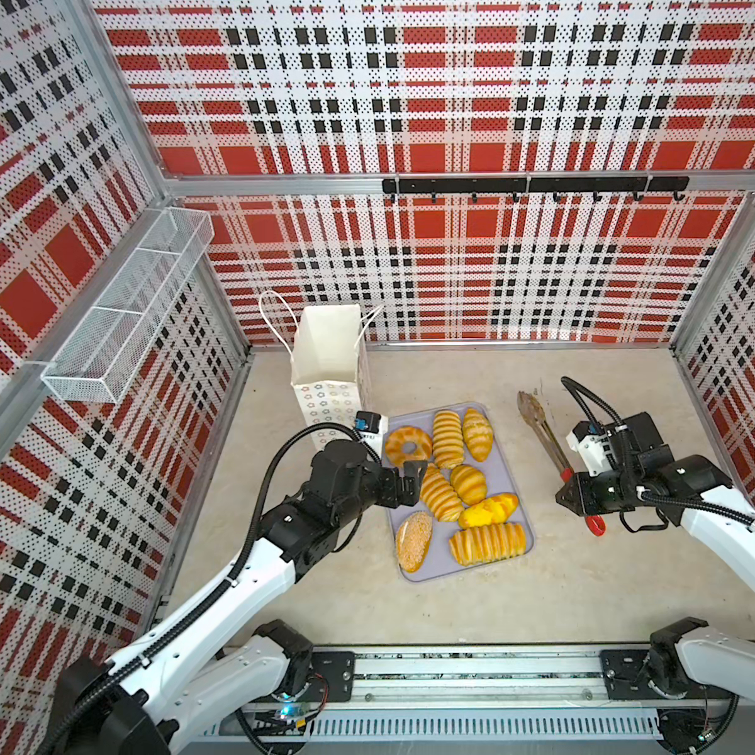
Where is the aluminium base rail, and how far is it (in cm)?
(599, 696), 73.8 cm
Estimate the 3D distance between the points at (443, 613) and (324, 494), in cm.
39.3
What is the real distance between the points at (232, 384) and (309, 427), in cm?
65.0
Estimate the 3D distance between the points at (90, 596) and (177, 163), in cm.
78.6
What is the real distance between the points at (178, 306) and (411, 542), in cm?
71.0
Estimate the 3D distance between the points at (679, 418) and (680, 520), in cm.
59.5
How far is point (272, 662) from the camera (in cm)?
61.2
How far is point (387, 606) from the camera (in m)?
0.83
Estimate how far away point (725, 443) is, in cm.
108.3
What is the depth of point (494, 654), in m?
0.78
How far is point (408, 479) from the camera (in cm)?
69.7
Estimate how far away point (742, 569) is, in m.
0.49
